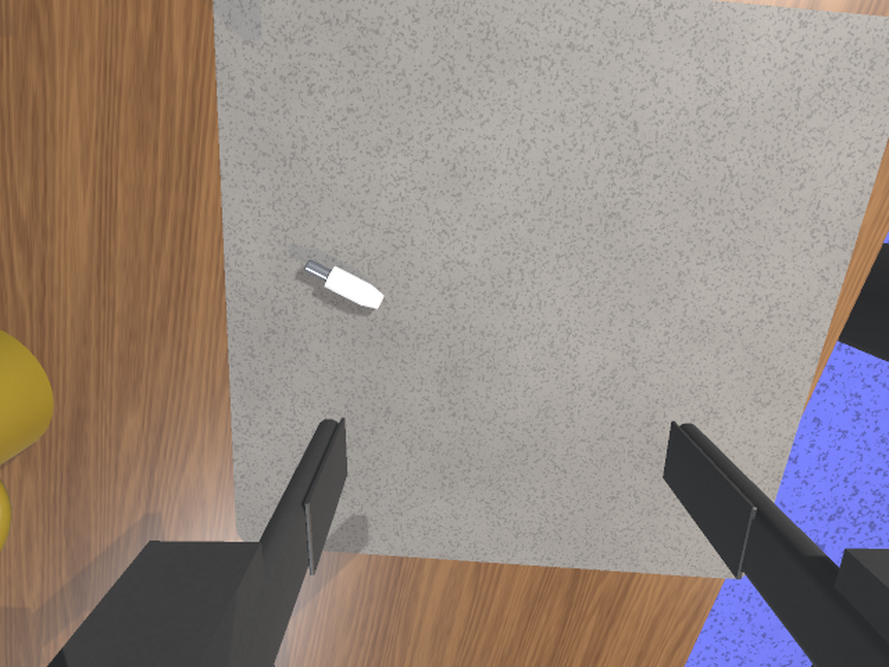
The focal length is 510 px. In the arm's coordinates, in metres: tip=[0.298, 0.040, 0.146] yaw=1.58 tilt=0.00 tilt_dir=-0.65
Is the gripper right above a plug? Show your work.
Plug: at (346, 285)
Going straight down, the gripper lands at: (478, 323)
Offset right in the picture ≈ -0.057 m
Offset up in the picture ≈ 0.019 m
Picture right, in the arm's axes = (cos(yaw), sin(yaw)) = (cos(1.58), sin(1.58)) = (-0.009, 1.000)
Picture up, in the arm's axes = (-sin(yaw), cos(yaw)) = (-1.000, -0.009)
Move = offset right · picture right + offset up · picture up = -0.057 · (-0.009, 1.000) + 0.019 · (-1.000, -0.009) = (-0.018, -0.057) m
New position = tip + move = (0.298, 0.040) + (-0.018, -0.057) = (0.280, -0.017) m
Distance to move = √((-0.018)² + (-0.057)²) = 0.060 m
Lined up (within 0.02 m)? 0.060 ≥ 0.02, so no
